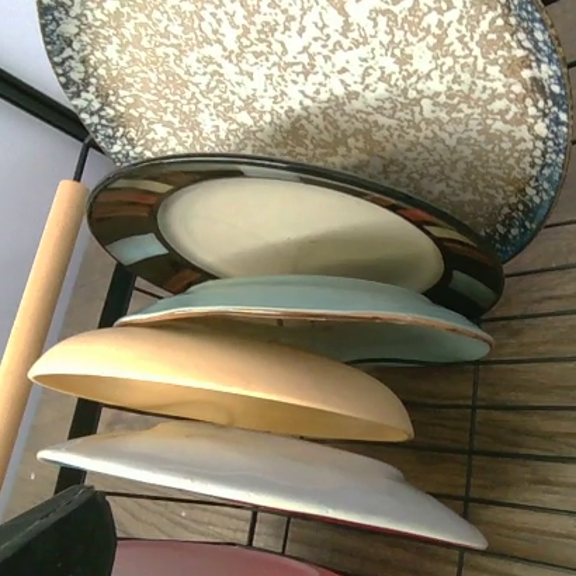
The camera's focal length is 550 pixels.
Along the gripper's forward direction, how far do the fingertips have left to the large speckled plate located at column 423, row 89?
19.4cm.
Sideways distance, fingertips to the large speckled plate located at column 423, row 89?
Right: 2.6cm.
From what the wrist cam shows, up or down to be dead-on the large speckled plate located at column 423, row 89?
Up.
